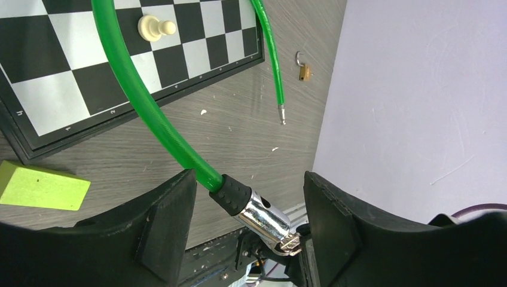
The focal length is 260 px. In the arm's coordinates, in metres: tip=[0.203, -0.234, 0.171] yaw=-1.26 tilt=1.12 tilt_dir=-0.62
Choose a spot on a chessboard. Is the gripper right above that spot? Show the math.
Chessboard: at (64, 101)
Where the gripper would land: (220, 168)
Offset right in the image: about -0.029 m
Offset up in the image: about 0.035 m
Image right, in the arm's axes = (cos(yaw), sin(yaw)) = (cos(-1.26), sin(-1.26)) = (0.306, -0.952)
Image up, in the arm's axes = (-sin(yaw), cos(yaw)) = (0.952, 0.306)
Move = offset right * image right + offset up * image up = -0.029 * (0.306, -0.952) + 0.035 * (0.952, 0.306) = (0.024, 0.038) m
New position = tip + move = (0.203, -0.234) + (0.024, 0.038) = (0.227, -0.196) m
Distance to move = sqrt(0.024^2 + 0.038^2) = 0.045 m
Lined up (within 0.02 m)? 0.045 >= 0.02, so no
